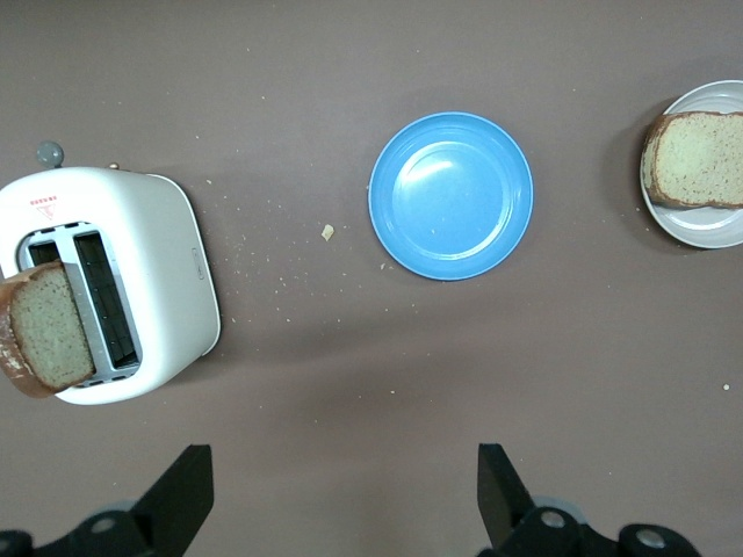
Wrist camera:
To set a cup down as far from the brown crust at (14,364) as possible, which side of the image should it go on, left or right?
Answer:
right
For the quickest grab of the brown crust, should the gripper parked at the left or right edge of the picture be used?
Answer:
left
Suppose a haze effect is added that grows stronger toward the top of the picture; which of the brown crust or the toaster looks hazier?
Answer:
the toaster
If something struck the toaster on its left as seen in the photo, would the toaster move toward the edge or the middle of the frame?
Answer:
the middle
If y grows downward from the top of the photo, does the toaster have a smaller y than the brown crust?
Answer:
yes
